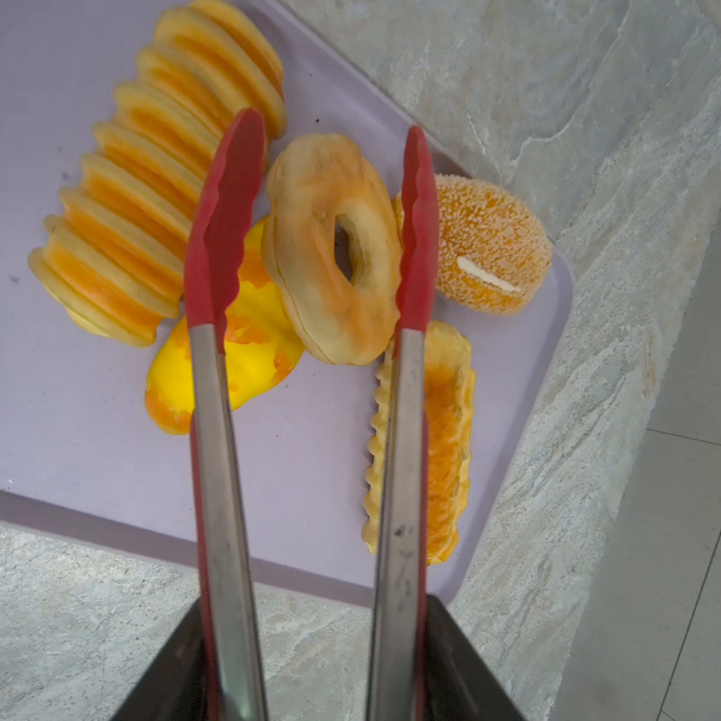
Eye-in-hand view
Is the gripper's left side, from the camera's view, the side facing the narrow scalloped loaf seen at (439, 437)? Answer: no
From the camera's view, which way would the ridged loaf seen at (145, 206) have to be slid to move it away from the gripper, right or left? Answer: left
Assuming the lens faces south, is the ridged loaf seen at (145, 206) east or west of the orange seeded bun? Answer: east
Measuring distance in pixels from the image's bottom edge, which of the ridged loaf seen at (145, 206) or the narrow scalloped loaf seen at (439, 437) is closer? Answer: the narrow scalloped loaf
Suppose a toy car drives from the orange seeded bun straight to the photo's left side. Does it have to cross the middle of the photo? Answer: yes
